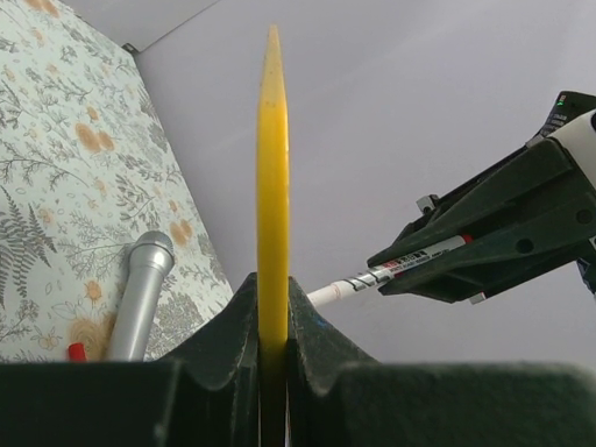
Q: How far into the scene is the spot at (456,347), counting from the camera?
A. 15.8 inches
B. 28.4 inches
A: B
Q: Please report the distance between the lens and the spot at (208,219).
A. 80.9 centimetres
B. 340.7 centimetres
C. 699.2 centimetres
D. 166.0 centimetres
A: A
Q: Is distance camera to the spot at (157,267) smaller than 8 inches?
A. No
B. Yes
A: A
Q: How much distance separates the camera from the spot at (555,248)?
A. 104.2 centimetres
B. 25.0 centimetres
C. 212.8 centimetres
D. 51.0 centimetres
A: B
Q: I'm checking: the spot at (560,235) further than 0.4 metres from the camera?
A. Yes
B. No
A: B
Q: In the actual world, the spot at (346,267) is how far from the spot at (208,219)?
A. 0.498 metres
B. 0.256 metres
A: B
